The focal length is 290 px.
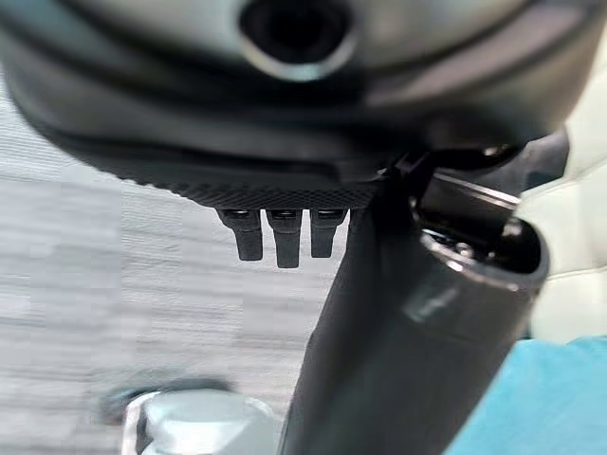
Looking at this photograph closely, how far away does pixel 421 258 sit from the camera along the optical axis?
0.061 m

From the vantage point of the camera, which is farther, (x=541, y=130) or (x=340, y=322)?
(x=340, y=322)

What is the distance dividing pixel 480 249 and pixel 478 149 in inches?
0.96

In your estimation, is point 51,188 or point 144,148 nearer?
point 144,148

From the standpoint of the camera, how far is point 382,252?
2.71 inches

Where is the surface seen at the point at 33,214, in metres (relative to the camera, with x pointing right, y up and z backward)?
(-0.545, 0.046, -0.549)

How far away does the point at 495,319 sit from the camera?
0.060 m

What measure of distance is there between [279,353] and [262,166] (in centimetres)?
60.8

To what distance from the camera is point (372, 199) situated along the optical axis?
3.22 inches

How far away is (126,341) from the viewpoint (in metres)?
0.547

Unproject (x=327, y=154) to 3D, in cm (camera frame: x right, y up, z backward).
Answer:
(0.2, 1.8, -6.0)

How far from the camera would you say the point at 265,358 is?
0.599 m

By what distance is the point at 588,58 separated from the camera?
48mm

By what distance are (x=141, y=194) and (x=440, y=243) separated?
0.680m

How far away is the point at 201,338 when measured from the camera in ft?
1.897

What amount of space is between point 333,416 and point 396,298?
4.7 cm

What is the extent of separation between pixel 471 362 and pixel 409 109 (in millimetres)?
56

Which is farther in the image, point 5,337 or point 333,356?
point 5,337

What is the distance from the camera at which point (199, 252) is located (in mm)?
612

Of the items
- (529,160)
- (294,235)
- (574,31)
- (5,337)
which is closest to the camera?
(574,31)

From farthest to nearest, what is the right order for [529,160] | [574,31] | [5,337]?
[5,337], [529,160], [574,31]

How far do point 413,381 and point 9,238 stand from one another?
29.89 inches

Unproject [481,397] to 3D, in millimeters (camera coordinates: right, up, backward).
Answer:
(42, -41, -74)
